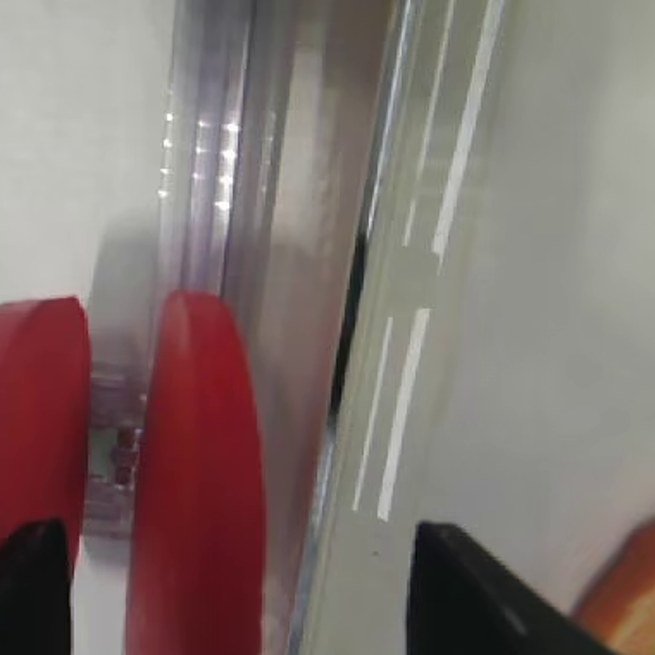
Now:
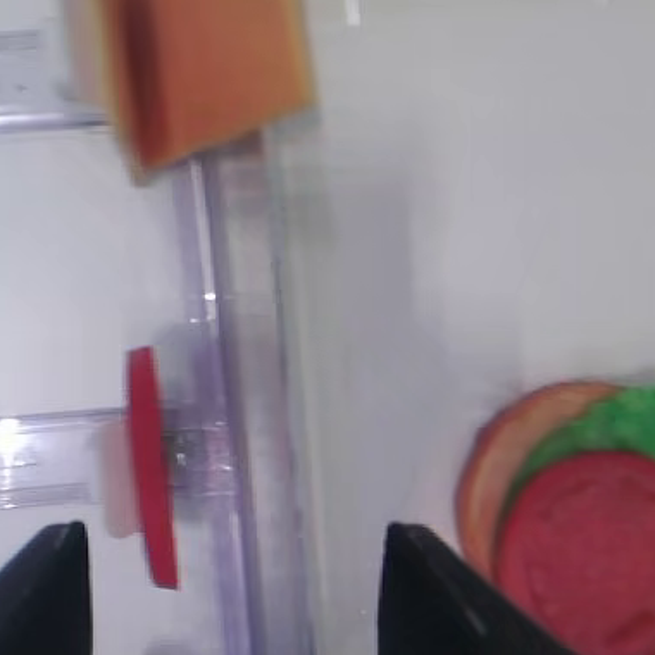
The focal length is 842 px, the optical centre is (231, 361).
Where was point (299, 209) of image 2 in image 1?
[428, 52]
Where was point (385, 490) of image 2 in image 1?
hidden
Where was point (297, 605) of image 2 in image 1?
out of view
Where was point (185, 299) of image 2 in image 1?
[167, 189]
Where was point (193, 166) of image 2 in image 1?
out of view
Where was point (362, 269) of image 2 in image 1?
[521, 200]
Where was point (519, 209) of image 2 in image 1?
out of view
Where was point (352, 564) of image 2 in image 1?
out of view
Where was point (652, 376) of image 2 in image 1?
out of view
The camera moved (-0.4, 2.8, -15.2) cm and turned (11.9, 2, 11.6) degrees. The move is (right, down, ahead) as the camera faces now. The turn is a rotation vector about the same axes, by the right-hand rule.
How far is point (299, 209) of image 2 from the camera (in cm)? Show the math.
Match in image 1: (428, 52)
Lens distortion: small
With the camera's turn undone = (428, 52) rotated by (-11.9, -2, -11.6) degrees = (342, 211)
Parallax in x = 342 - 299 = 43 px
Pixels from centre = 342 - 231 = 111 px
Depth = (focal length * move right - pixels from centre * move ahead) / parallax = (842 * (-0.4) - 111 * (-15.2)) / 43 = (-336.8 - (-1687.2)) / 43 = 1350.4 / 43 = 31.4 cm
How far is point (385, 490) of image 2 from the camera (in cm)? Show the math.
Match in image 1: hidden, so can't triangulate
Depth: about 33.3 cm
